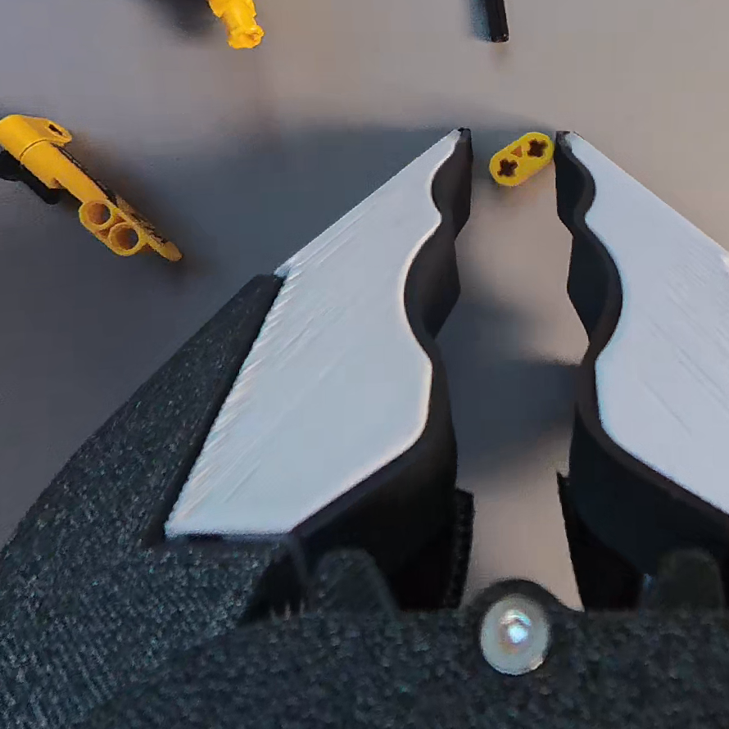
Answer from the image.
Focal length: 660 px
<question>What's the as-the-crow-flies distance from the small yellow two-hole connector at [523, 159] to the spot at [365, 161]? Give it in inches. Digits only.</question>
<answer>1.5</answer>
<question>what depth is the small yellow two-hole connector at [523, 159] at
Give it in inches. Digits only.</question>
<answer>5.5</answer>
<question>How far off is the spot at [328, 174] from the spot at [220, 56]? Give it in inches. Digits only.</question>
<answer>1.5</answer>
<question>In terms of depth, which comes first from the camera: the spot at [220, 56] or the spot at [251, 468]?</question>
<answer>spot at [251, 468]</answer>
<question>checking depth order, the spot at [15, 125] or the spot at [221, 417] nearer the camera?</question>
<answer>spot at [221, 417]</answer>
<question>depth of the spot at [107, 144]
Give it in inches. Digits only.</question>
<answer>6.7</answer>
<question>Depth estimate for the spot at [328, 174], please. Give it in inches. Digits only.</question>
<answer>6.2</answer>
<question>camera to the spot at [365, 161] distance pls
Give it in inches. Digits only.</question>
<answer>6.1</answer>
